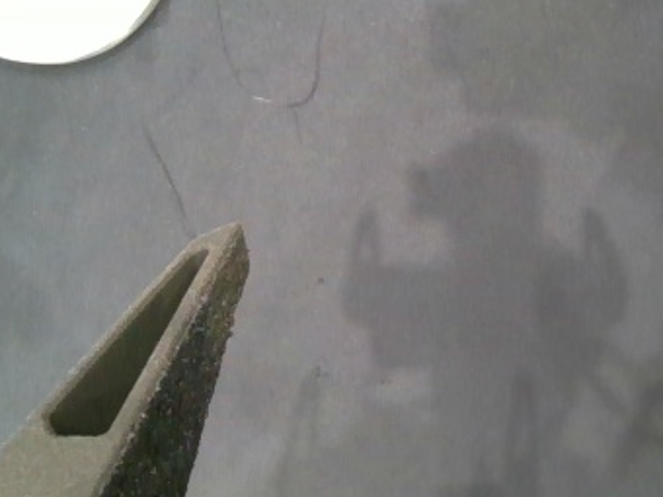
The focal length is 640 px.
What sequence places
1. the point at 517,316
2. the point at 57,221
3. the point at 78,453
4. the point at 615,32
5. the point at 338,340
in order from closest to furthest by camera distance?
the point at 78,453 < the point at 615,32 < the point at 517,316 < the point at 338,340 < the point at 57,221

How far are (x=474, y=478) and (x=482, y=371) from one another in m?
0.057

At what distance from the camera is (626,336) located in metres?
0.277

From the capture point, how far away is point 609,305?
27.6 centimetres

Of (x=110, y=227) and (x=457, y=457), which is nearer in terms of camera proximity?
(x=457, y=457)

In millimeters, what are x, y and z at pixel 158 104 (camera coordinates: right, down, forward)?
(-78, -67, 312)

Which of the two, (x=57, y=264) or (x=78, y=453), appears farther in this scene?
(x=57, y=264)

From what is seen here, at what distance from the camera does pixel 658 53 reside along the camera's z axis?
256mm

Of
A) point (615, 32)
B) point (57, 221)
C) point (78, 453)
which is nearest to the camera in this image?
point (78, 453)

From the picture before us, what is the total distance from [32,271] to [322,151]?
0.162 meters

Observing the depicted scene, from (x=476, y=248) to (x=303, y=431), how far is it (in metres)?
0.128

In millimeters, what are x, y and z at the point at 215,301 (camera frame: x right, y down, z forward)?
(-19, 9, 113)

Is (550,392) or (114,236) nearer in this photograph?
(550,392)

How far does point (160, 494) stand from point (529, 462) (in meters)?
0.250

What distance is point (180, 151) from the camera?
313mm

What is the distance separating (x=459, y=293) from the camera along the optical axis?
292 millimetres

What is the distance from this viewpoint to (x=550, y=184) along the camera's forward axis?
27.5 centimetres

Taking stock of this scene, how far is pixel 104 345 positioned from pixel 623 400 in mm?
257

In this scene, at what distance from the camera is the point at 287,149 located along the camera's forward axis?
11.83 inches

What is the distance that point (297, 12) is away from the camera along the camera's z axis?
0.290 meters

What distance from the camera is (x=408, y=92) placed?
0.930 feet

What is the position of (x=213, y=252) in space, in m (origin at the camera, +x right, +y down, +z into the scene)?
(-0.021, 0.001, 0.118)
